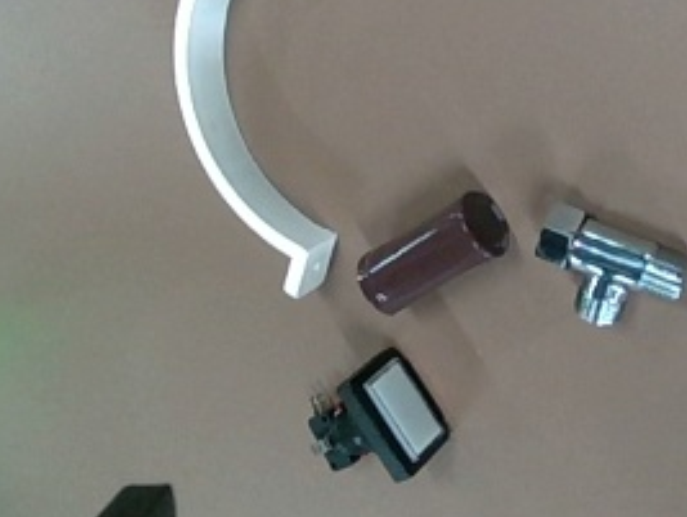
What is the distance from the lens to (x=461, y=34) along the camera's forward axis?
387mm

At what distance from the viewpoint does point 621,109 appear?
0.365 metres

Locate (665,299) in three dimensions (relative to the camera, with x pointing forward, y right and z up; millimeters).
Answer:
(385, 127, -17)

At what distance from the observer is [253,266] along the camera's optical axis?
485 millimetres

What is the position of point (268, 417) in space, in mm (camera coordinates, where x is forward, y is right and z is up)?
(517, -35, -78)

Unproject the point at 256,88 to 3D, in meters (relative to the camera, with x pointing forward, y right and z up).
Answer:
(0.447, -0.037, 0.075)

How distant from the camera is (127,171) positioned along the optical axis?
1.648ft

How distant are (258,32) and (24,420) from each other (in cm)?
29.1

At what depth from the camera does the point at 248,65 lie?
0.444m

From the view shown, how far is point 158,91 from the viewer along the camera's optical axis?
474 mm

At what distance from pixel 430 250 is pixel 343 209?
0.059 meters

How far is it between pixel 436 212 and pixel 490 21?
0.087 m

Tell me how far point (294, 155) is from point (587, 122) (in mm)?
137

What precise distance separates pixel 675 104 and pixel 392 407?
182mm

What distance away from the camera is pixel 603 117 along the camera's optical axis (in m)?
0.370

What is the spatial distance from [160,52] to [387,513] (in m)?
0.243

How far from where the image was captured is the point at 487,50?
0.384 m

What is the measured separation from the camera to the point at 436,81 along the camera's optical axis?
401 millimetres
